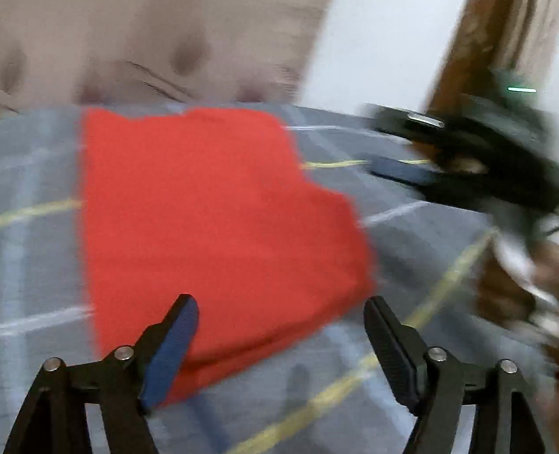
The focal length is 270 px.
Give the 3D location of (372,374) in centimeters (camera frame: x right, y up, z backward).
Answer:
(6.7, -10.8, -16.9)

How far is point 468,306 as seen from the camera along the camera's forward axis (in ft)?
0.827

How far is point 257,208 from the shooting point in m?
0.240

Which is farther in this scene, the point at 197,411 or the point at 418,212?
the point at 418,212

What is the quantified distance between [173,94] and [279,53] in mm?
194

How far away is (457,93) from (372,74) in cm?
50.8

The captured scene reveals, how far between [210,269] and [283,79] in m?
0.405

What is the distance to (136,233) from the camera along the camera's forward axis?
0.600ft

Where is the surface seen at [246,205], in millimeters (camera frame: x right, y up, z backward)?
(-29, 19, -238)

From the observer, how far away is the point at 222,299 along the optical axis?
17.8 centimetres

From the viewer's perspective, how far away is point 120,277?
160mm

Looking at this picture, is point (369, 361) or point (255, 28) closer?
point (369, 361)

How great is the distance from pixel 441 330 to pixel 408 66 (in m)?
0.658

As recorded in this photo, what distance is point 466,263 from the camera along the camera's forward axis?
31.5 cm

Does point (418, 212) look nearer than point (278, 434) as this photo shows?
No

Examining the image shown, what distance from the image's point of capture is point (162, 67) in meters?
0.323

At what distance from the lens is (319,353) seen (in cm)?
17.3

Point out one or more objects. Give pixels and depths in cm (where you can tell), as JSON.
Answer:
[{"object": "red garment", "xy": [208, 227], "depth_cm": 21.1}, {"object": "grey checked bedspread", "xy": [5, 244]}]
